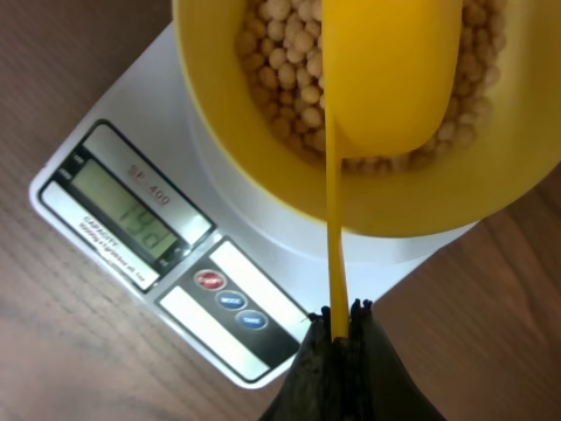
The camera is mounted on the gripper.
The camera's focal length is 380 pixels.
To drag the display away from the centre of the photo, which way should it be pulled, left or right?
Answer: left
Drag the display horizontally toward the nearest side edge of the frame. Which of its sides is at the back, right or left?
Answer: right
